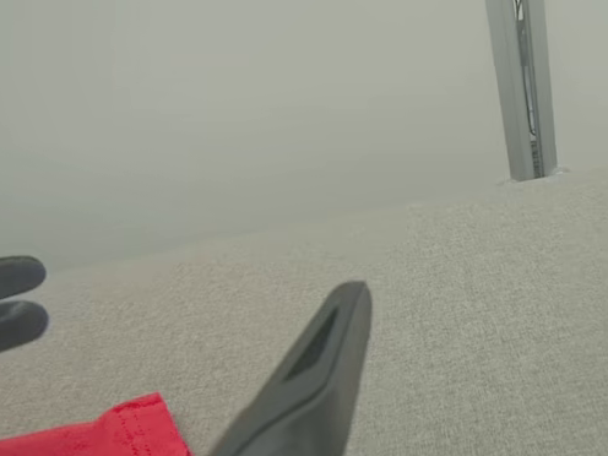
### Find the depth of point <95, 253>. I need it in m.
0.883 m

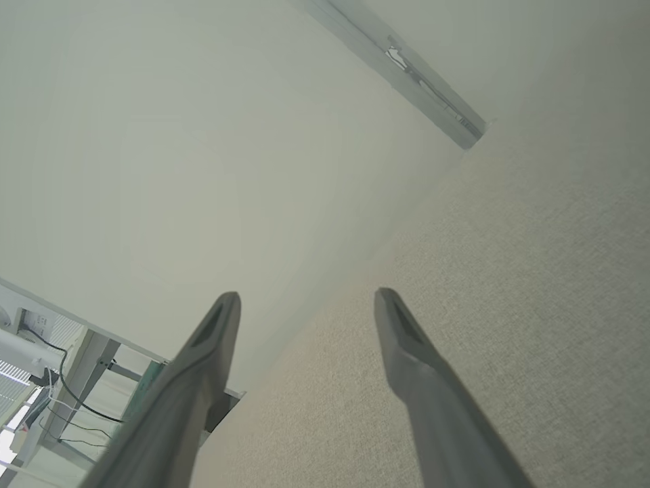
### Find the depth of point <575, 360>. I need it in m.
0.190 m

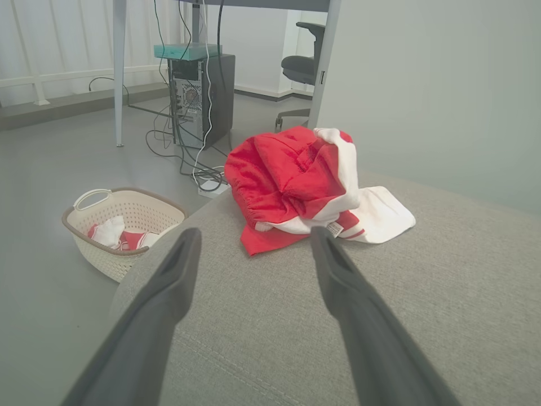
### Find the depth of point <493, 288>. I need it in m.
0.295 m

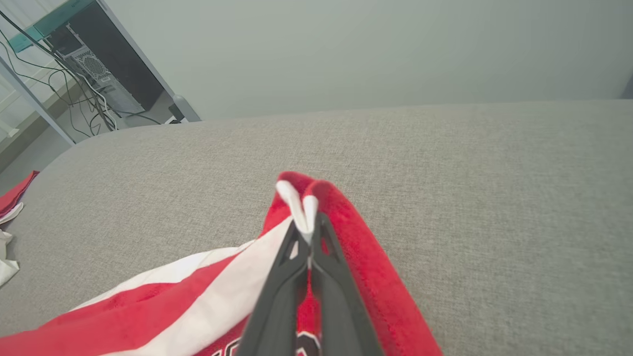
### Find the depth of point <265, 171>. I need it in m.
0.235 m

